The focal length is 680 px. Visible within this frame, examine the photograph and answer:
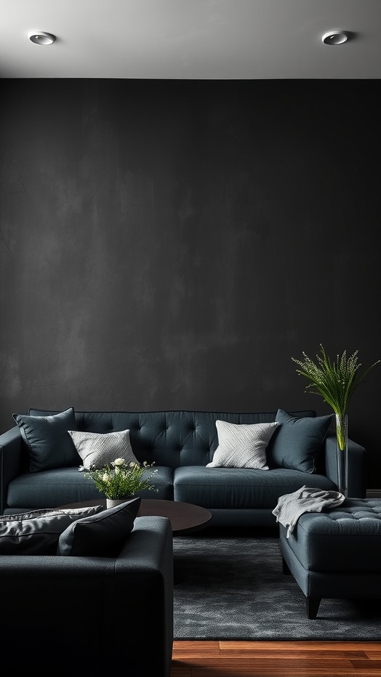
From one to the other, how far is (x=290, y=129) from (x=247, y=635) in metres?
4.10

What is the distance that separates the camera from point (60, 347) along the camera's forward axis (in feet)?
18.4

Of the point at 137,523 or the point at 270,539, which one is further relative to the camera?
the point at 270,539

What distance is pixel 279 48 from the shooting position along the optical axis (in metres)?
5.11

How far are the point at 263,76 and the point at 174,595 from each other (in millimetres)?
4134

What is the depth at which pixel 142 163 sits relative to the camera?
5678 mm

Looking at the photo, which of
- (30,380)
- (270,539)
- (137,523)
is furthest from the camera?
(30,380)

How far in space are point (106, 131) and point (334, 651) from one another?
14.3 feet

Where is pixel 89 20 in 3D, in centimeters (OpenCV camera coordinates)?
(-69, -219, 466)

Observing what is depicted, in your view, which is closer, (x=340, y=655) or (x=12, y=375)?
(x=340, y=655)

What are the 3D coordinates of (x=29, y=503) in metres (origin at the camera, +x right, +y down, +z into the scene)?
(-1.07, 1.09, 4.52)

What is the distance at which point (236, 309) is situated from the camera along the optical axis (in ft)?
18.5

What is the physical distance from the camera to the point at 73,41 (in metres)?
4.98

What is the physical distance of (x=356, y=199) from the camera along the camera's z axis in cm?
566

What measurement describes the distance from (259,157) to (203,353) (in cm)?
171

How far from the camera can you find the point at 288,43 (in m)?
5.04

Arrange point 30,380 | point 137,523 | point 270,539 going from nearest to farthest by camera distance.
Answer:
1. point 137,523
2. point 270,539
3. point 30,380

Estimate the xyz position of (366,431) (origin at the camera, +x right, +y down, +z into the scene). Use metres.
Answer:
(1.44, 0.76, 5.59)

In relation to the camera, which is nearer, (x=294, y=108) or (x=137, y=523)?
(x=137, y=523)

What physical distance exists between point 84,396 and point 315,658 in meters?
3.23

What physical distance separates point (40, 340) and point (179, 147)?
1976 millimetres

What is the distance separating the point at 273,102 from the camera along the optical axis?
5689 millimetres

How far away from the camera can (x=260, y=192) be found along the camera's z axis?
5675mm
